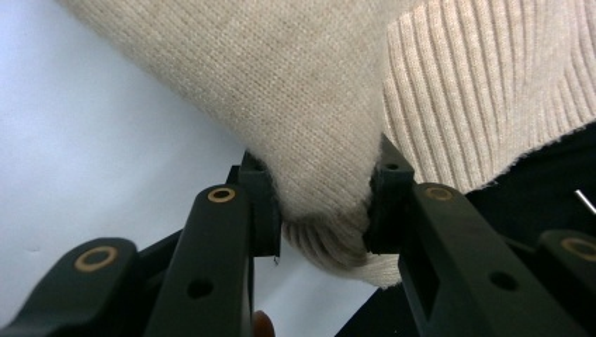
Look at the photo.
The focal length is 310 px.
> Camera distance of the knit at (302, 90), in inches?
3.2 in.
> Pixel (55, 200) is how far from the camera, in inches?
4.3 in.
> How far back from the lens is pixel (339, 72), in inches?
3.2 in.
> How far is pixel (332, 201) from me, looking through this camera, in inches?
3.5 in.
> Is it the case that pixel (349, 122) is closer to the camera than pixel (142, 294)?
Nope.
